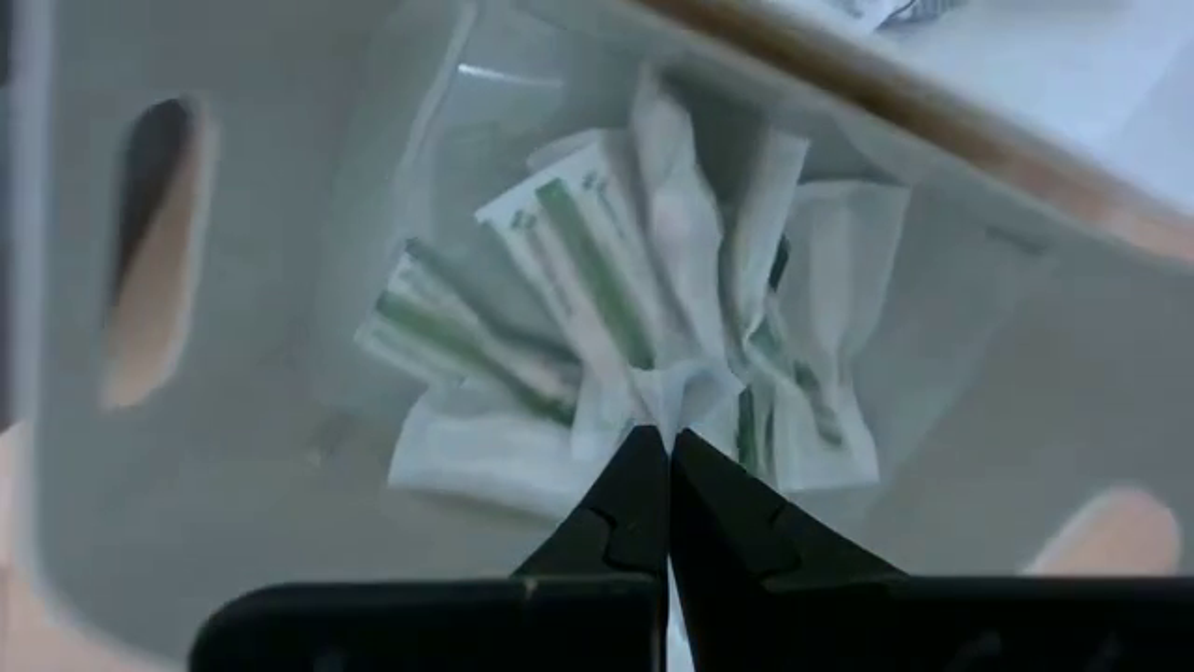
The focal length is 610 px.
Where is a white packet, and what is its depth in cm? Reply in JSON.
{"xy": [847, 213], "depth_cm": 14.6}
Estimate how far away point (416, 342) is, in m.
0.165
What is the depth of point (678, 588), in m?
0.091
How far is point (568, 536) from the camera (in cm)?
6.6
